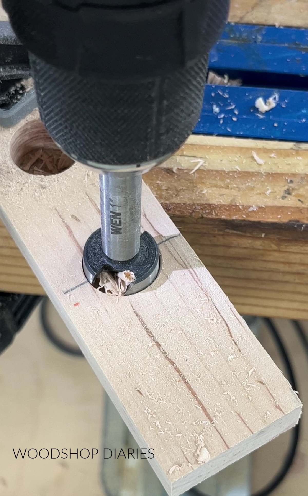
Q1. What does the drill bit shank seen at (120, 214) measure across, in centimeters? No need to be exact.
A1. 1 cm

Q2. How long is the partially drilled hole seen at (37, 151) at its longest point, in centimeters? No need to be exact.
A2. 2 cm

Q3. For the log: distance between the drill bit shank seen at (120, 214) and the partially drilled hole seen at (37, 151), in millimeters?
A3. 84 mm

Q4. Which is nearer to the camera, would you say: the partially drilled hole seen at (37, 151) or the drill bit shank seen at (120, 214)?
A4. the drill bit shank

